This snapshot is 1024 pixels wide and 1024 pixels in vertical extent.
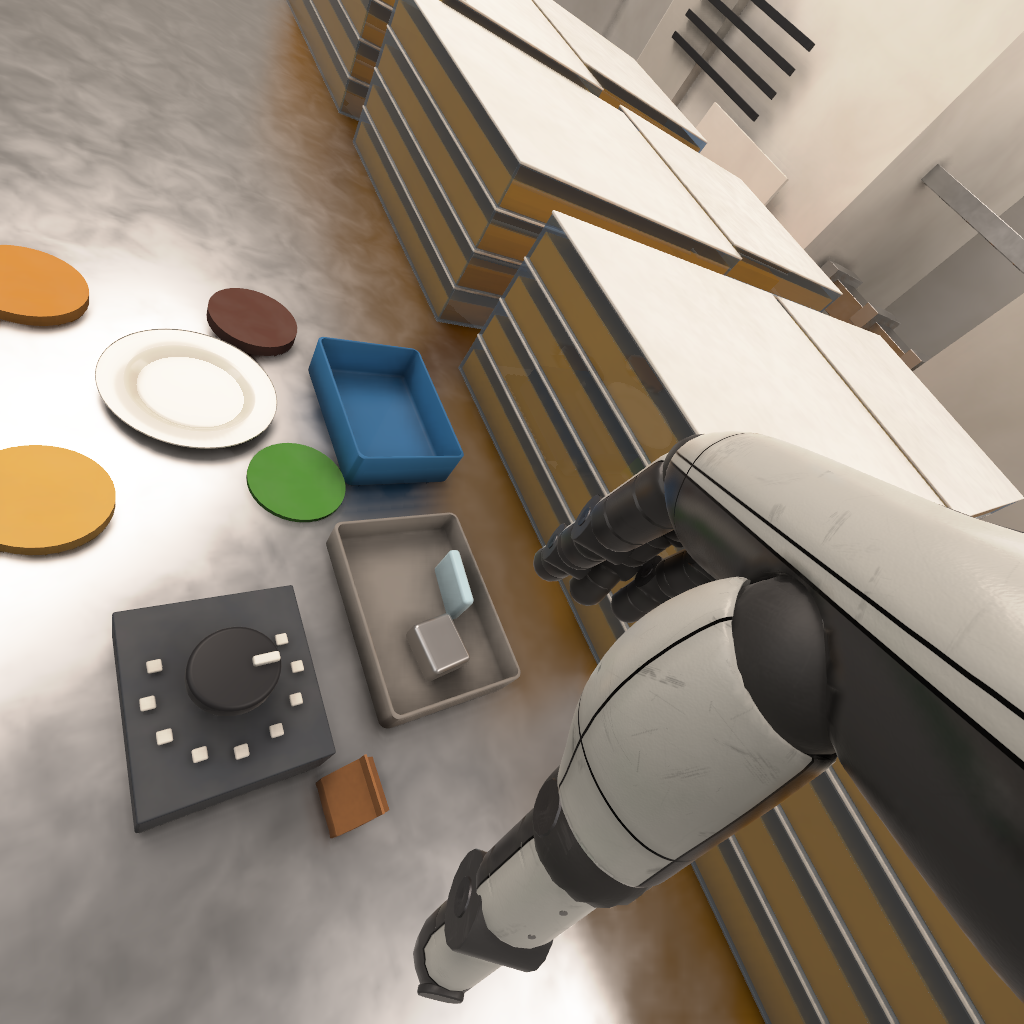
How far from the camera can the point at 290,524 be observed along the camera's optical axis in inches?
23.83

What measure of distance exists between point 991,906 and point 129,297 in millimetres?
851

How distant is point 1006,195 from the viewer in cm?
225.7

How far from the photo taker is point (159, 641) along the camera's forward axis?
435mm

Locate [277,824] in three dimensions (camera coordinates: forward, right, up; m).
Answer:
(0.451, -0.196, -0.261)

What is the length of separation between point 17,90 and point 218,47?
1.668 ft

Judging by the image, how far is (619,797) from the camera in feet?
0.351

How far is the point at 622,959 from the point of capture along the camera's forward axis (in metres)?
0.534

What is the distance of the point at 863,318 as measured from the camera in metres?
2.034

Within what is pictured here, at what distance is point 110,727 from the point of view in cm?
42.9

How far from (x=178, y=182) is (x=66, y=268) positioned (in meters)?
0.294

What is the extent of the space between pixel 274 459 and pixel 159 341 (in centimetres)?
19.2

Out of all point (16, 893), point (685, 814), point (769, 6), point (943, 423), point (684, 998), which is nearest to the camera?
point (685, 814)

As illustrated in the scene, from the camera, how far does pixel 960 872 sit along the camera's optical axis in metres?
0.065

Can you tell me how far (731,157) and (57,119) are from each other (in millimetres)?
2176

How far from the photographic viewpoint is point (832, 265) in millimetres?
2102

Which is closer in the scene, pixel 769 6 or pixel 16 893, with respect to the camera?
pixel 16 893

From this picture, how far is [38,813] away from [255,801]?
142 mm

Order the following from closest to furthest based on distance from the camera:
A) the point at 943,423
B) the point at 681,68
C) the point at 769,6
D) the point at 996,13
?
the point at 943,423, the point at 996,13, the point at 769,6, the point at 681,68

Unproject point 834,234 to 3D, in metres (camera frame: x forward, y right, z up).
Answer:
(2.016, 1.204, 1.036)

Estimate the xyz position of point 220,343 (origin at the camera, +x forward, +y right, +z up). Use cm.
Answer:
(67.5, -36.4, 21.1)

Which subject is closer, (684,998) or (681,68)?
(684,998)

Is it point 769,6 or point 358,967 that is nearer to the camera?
point 358,967
